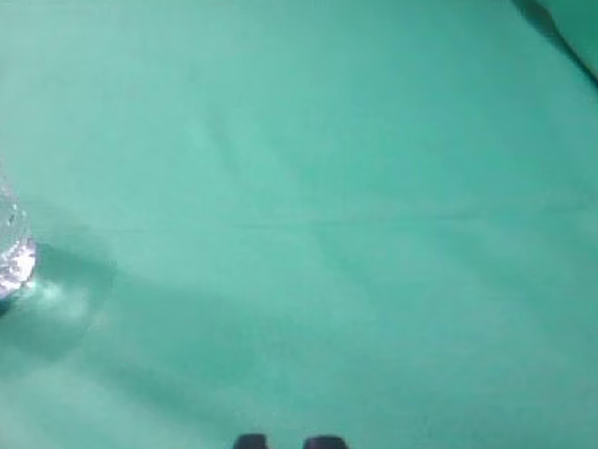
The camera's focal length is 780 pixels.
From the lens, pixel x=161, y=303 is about thirteen inches away.
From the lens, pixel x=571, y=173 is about sixteen inches away.
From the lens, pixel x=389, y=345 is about twelve inches away.
